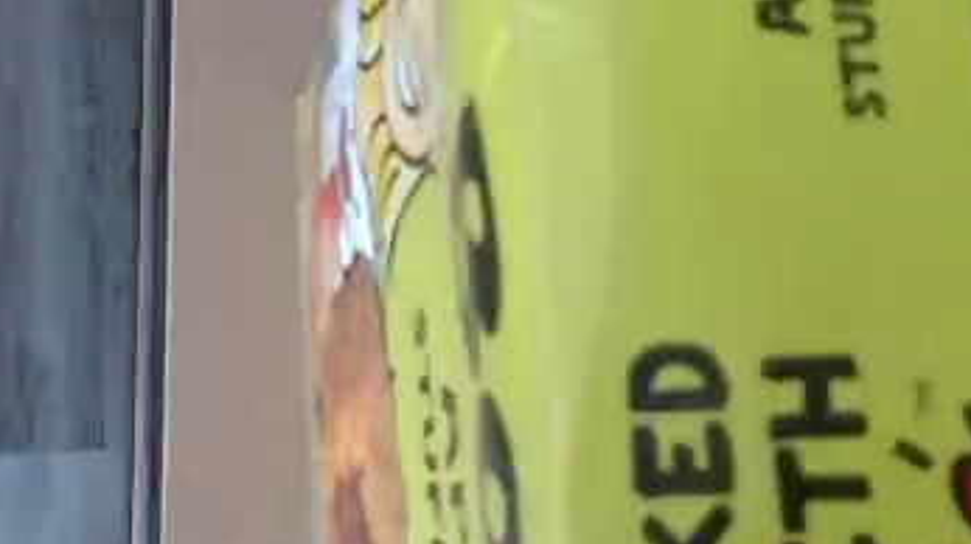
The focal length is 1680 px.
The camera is 26.6 cm above the table.
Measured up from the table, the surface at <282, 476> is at 0.0 cm.
